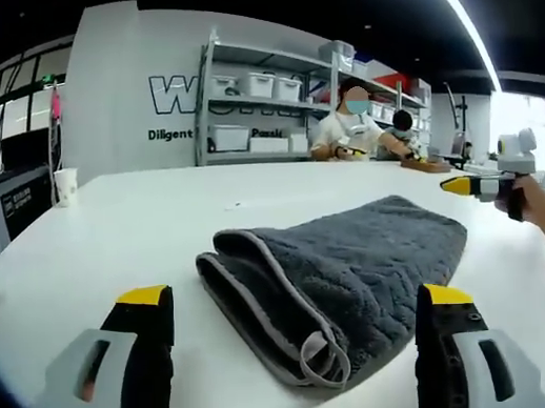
**What is the true 3D distance from the point at (409, 195) to the point at (126, 122)?**
The straight-line distance between the point at (409, 195) and the point at (126, 122) is 8.6 ft.

**If you measured from the camera, would the point at (126, 122) or the point at (409, 195) be closer?**
Between the point at (126, 122) and the point at (409, 195), the one that comes first in depth is the point at (409, 195).

**Estimate the distance between the camera and the point at (113, 116).**
Seen from the camera, the point at (113, 116) lies at a depth of 6.1 ft.

**In terms of distance to the camera, which is greater: the point at (139, 153) or the point at (411, 187)?**
Seen from the camera, of the point at (139, 153) and the point at (411, 187) the further one is the point at (139, 153).

**Along the viewing direction, how far away is the point at (213, 162)?**
The camera's distance to the point at (213, 162) comes out to 8.0 ft.

**I want to know how far the point at (113, 116) is from the point at (195, 93).**
The straight-line distance between the point at (113, 116) and the point at (195, 93) is 3.4 ft.

**What's the camera's distance to the point at (195, 93)?**
The picture puts the point at (195, 93) at a depth of 7.5 ft.

**Judging from the image, how far is the point at (139, 153) from the point at (213, 162)?**
The direct distance between the point at (139, 153) and the point at (213, 162) works out to 2.9 ft.

